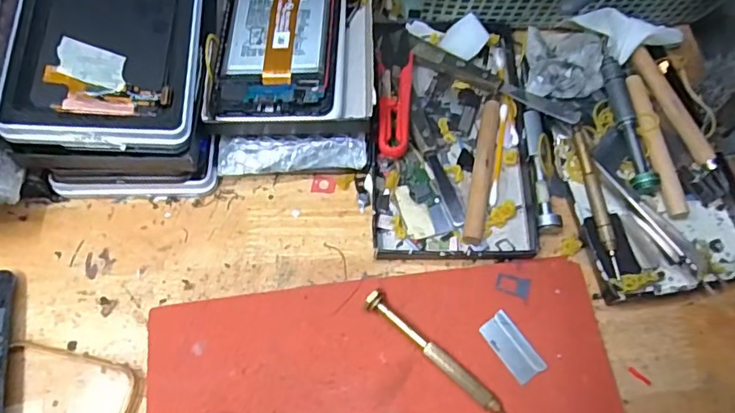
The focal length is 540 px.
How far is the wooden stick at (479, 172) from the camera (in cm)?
34.2
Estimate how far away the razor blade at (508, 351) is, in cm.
30.5
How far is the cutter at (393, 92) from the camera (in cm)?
35.6
